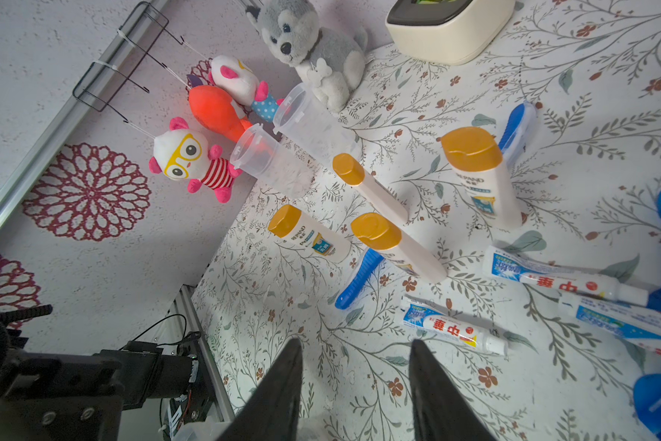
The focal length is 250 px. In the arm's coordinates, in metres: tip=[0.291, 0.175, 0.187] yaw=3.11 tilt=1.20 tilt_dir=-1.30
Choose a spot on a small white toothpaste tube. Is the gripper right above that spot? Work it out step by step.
Small white toothpaste tube: at (640, 323)
Going straight down, the gripper lands at: (486, 384)
Offset right in the image ≈ 0.106 m
Offset up in the image ≈ 0.026 m
Image right, in the arm's axes = (cos(yaw), sin(yaw)) = (cos(3.11), sin(3.11)) = (-1.000, 0.032)
Image up, in the arm's axes = (-sin(yaw), cos(yaw)) = (-0.032, -1.000)
Move = offset right × image right + offset up × image up = 0.106 × (-1.000, 0.032) + 0.026 × (-0.032, -1.000) = (-0.107, -0.023) m
Goal = tip + move = (0.291, 0.175) + (-0.107, -0.023) = (0.184, 0.152) m
Distance to move = √((-0.107)² + (-0.023)²) = 0.109 m
Lined up (within 0.02 m)? 0.109 ≥ 0.02, so no
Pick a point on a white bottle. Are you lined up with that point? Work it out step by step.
White bottle: at (349, 171)
Going straight down, the gripper lands at: (486, 384)
Offset right in the image ≈ -0.051 m
Offset up in the image ≈ 0.162 m
Image right, in the arm's axes = (cos(yaw), sin(yaw)) = (cos(3.11), sin(3.11)) = (-1.000, 0.032)
Image up, in the arm's axes = (-sin(yaw), cos(yaw)) = (-0.032, -1.000)
Move = offset right × image right + offset up × image up = -0.051 × (-1.000, 0.032) + 0.162 × (-0.032, -1.000) = (0.046, -0.164) m
Goal = tip + move = (0.291, 0.175) + (0.046, -0.164) = (0.337, 0.011) m
Distance to move = √(0.046² + (-0.164)²) = 0.170 m
Lined up (within 0.02 m)? 0.170 ≥ 0.02, so no
